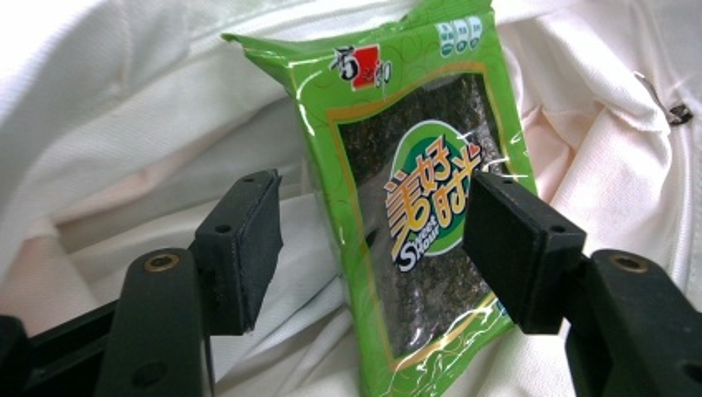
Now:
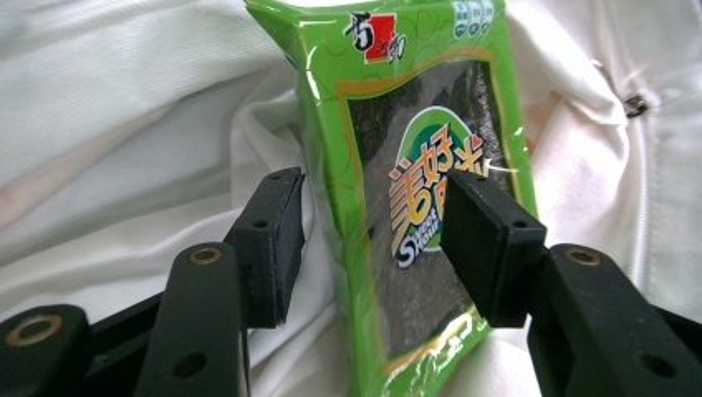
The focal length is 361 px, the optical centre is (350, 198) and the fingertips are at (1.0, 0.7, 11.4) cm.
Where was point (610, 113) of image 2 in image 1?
[651, 120]
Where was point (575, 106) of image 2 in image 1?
[616, 114]
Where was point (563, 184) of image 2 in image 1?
[604, 187]
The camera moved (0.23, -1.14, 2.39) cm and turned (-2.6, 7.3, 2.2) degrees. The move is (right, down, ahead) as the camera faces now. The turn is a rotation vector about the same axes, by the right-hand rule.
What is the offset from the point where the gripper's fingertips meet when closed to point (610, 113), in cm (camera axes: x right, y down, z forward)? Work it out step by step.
In image 1: (651, 120)
Lens distortion: small
With the camera's turn undone = (651, 120) rotated by (2.6, -7.3, -2.2) degrees = (580, 101)
Parallax in x = 580 - 610 = -30 px
Pixels from centre = 580 - 350 = 230 px
Depth = (focal length * move right - pixels from centre * move ahead) / parallax = (361 * 0.23 - 230 * 2.39) / (-30) = (83.03 - 549.7) / (-30) = -466.67 / (-30) = 15.6 cm
Right of the camera = (x - centre x) * depth / focal length = (610 - 350) * 15.6 / 361 = 11.2 cm
Down from the camera = (y - centre y) * depth / focal length = (113 - 198) * 15.6 / 361 = -3.7 cm
Offset = (right, down, depth) - fingertips = (11.2, -3.7, 15.6) - (1.0, 0.7, 11.4) = (10.2, -4.4, 4.2) cm
If I closed now, would that point be between the fingertips? no
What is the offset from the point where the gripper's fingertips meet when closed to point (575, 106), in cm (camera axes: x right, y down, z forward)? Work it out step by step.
In image 1: (616, 114)
Lens distortion: small
With the camera's turn undone = (616, 114) rotated by (2.6, -7.3, -2.2) degrees = (550, 95)
Parallax in x = 550 - 575 = -25 px
Pixels from centre = 550 - 350 = 200 px
Depth = (focal length * move right - pixels from centre * move ahead) / parallax = (361 * 0.23 - 200 * 2.39) / (-25) = (83.03 - 478) / (-25) = -394.97 / (-25) = 15.8 cm
Right of the camera = (x - centre x) * depth / focal length = (575 - 350) * 15.8 / 361 = 9.8 cm
Down from the camera = (y - centre y) * depth / focal length = (106 - 198) * 15.8 / 361 = -4.0 cm
Offset = (right, down, depth) - fingertips = (9.8, -4.0, 15.8) - (1.0, 0.7, 11.4) = (8.8, -4.7, 4.4) cm
If I closed now, would that point be between the fingertips? no
